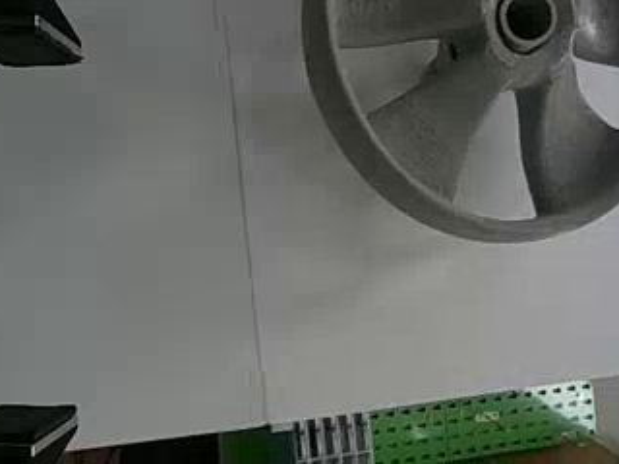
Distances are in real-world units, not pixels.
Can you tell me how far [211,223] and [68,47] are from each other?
0.814 feet

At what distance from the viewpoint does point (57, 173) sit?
347mm

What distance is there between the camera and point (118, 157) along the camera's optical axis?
0.354 m

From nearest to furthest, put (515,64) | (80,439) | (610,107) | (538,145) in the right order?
(515,64)
(538,145)
(80,439)
(610,107)

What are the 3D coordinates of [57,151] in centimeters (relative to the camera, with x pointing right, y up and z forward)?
(-21.7, 6.9, 34.8)

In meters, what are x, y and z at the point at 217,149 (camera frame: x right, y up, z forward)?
(-0.081, 0.072, 0.364)

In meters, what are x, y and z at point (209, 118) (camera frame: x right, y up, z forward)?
(-0.088, 0.099, 0.364)

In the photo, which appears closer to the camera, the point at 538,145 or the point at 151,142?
the point at 538,145

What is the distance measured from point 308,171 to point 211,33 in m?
0.149

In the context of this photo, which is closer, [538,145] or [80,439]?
[538,145]

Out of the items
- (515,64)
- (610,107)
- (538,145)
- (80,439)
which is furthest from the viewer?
(610,107)

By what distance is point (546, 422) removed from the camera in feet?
4.288

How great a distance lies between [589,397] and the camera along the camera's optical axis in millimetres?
1326

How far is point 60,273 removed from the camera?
34.5 cm

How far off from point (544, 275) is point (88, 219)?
0.415 metres

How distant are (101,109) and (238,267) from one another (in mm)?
182

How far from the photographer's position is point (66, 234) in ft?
1.135

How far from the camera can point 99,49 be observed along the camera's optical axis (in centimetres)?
35.7

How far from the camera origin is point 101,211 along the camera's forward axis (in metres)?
0.350

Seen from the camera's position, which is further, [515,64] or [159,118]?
[159,118]

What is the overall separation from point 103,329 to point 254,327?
0.129 meters

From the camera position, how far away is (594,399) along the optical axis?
139.2cm

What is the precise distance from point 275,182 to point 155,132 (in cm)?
11.3
